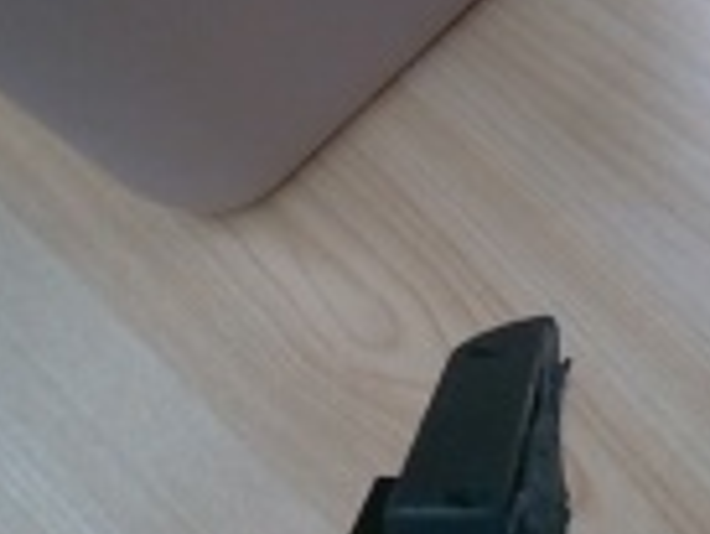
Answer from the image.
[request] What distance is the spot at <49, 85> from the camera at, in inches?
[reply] Approximately 8 in
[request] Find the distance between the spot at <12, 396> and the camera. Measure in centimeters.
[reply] Approximately 25 cm
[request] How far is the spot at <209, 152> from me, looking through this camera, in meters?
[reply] Approximately 0.22 m
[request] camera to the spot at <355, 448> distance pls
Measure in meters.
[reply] Approximately 0.23 m
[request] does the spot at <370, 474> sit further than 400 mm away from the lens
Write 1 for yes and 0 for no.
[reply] 0
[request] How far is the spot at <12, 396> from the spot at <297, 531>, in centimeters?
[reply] Approximately 7 cm
